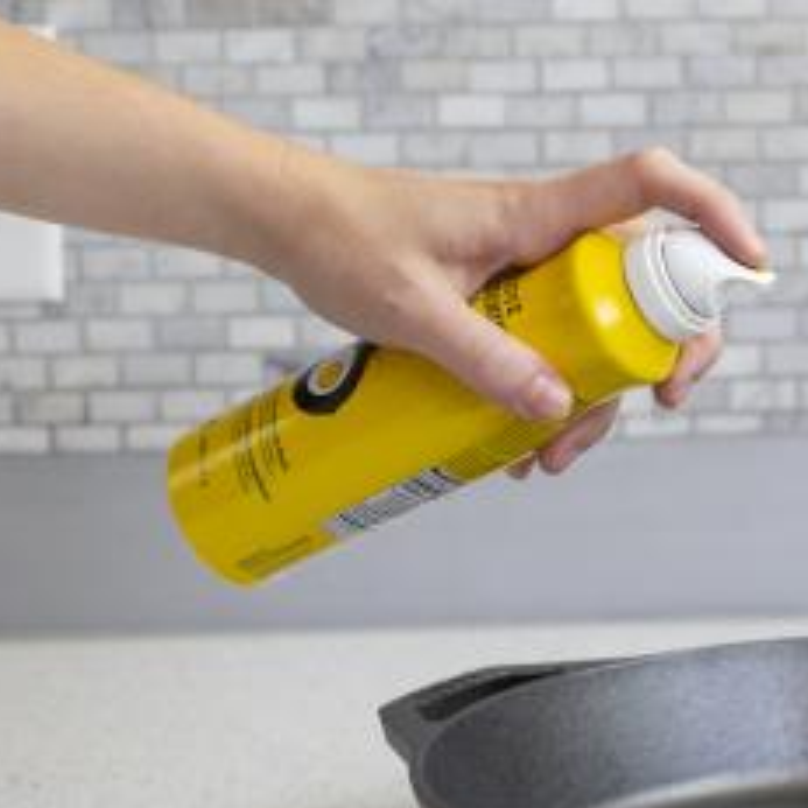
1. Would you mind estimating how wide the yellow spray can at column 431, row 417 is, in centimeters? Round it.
5 centimeters
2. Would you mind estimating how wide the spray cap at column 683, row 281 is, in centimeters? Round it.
4 centimeters
